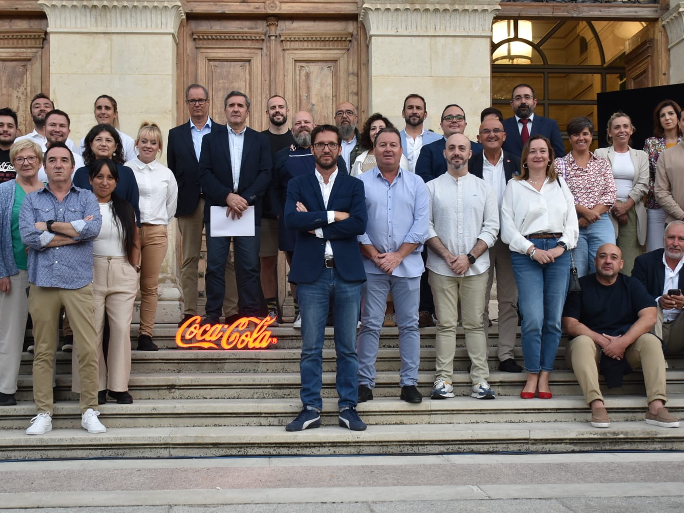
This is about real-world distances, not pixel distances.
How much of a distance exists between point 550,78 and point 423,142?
16.6 ft

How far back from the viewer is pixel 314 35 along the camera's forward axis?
39.1 feet

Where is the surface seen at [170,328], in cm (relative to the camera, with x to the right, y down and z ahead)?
(-172, 73, 841)

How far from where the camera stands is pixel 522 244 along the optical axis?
24.2 feet

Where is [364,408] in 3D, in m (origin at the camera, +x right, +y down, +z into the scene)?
(0.18, 1.25, 6.89)

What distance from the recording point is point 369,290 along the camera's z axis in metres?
7.18

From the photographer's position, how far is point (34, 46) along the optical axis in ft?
38.3

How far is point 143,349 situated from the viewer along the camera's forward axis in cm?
784

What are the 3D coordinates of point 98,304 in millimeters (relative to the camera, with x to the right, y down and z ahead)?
(-2010, 397, 6904)

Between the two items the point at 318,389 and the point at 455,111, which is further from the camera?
the point at 455,111

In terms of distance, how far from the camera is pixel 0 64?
1169cm

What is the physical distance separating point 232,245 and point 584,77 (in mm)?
7188

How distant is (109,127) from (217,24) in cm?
496

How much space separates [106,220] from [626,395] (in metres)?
4.77

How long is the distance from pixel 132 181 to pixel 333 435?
9.74 feet

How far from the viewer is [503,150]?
857cm

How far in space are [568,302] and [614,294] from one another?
1.30 ft

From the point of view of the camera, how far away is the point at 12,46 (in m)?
11.7

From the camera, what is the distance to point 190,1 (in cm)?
1161

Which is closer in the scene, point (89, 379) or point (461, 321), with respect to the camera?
point (89, 379)

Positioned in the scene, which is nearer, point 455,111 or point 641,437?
point 641,437
